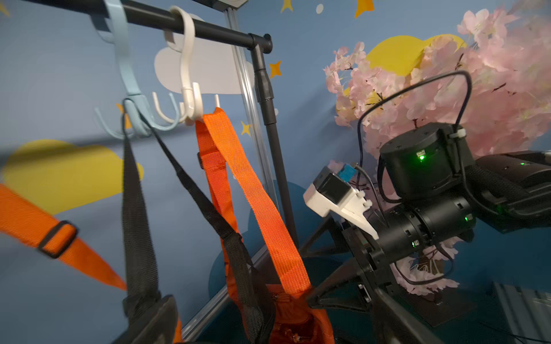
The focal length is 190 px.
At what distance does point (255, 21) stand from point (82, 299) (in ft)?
2.90

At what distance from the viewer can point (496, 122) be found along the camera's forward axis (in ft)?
0.90

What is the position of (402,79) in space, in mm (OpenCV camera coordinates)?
(266, -205, 394)

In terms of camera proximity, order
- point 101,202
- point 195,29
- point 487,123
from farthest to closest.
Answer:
point 101,202
point 487,123
point 195,29

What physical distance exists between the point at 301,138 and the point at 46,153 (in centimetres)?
66.1

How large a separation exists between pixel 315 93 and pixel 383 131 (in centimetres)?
36.8

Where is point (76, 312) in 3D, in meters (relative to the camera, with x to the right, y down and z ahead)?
(-0.399, 0.239, 0.392)

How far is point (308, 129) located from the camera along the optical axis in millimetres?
708

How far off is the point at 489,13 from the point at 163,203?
66.1 centimetres

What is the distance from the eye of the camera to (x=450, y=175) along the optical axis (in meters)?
0.20

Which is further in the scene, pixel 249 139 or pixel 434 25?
pixel 249 139

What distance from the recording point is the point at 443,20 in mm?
443

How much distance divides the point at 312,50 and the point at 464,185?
584 millimetres

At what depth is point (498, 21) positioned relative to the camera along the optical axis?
0.729 ft

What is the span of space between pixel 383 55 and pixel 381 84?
0.654 feet

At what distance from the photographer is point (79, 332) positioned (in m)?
0.40

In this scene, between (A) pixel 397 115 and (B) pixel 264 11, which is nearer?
(A) pixel 397 115

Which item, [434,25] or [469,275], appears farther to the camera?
[469,275]

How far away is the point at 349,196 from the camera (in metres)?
0.21

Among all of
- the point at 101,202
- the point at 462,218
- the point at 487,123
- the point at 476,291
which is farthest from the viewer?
the point at 476,291

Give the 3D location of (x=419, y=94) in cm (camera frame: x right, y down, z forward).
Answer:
(22.9, -13.4, 29.9)

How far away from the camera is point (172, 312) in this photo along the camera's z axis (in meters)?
0.09

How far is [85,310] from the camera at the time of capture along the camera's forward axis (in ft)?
1.32
